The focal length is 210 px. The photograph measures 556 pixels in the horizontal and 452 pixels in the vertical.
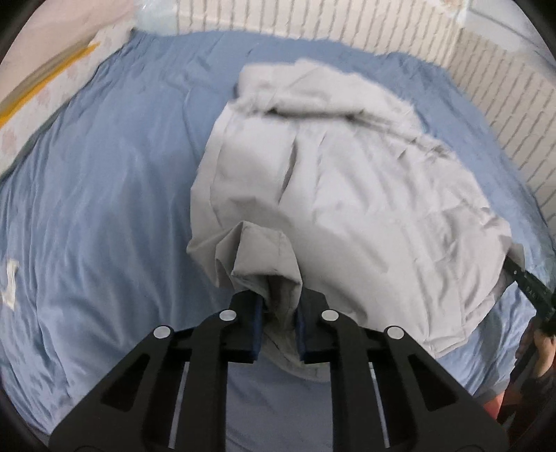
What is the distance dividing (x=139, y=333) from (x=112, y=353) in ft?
0.15

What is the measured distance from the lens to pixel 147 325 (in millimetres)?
182

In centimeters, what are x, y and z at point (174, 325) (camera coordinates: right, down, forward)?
(-10.4, 10.3, 18.7)

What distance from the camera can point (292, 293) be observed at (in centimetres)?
8.8

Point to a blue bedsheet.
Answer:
(104,209)

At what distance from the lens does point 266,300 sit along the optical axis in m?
0.09

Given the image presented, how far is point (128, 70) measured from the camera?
0.40 m

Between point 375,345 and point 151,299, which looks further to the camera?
point 151,299

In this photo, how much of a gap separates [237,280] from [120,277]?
200mm

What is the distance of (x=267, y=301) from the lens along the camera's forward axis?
0.298 ft

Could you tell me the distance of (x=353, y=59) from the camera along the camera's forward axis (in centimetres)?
60.2

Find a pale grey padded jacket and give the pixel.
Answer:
(348,181)

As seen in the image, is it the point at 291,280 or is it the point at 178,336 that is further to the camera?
the point at 291,280

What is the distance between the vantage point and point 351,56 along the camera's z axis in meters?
0.63

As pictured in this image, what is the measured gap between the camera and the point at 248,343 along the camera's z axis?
0.06m

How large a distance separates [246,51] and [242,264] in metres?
0.69

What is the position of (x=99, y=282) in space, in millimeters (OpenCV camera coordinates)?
(-216, 69, 192)

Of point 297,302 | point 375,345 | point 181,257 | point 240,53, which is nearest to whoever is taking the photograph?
point 375,345

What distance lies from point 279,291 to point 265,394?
0.15 meters
